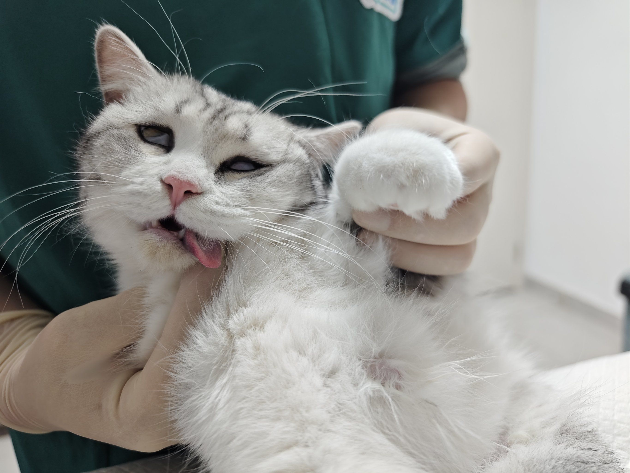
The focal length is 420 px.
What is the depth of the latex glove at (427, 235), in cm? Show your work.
Opposite edges: (439, 113), (409, 270)
Physical size ≈ 10.4 cm
Size in pixels = √((439 - 409)² + (270 - 113)²) = 160 px
Distance = focal length · physical size / size in pixels = 420 · 10.4 / 160 = 27.3 cm
